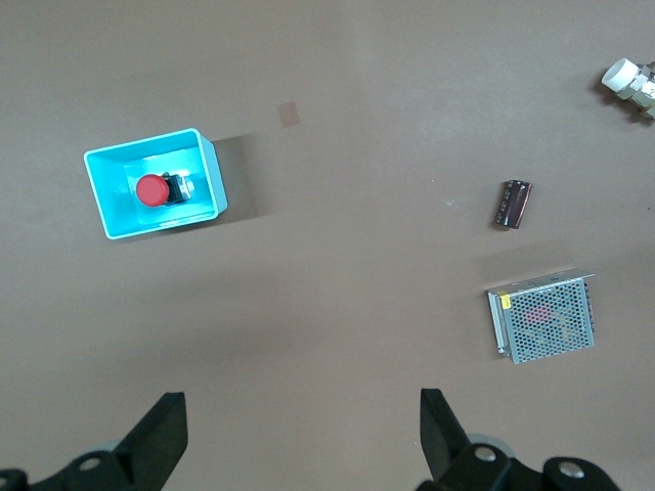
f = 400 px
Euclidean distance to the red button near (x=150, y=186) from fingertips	0.388 m
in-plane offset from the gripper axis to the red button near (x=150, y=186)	0.202 m left, 0.110 m up
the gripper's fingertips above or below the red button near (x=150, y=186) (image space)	below
